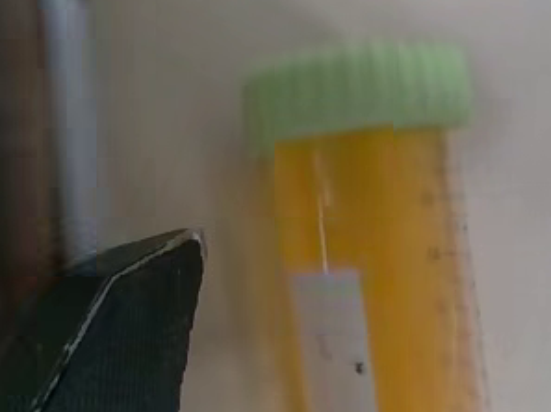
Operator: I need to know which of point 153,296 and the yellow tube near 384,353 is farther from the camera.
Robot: yellow tube near 384,353
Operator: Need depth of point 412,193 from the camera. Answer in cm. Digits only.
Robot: 10.9
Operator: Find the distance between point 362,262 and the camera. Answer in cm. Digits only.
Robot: 10.9
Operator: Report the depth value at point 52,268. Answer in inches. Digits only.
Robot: 3.7
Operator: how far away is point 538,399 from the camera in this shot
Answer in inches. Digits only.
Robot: 5.3
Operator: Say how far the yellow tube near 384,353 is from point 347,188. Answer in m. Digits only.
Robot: 0.026
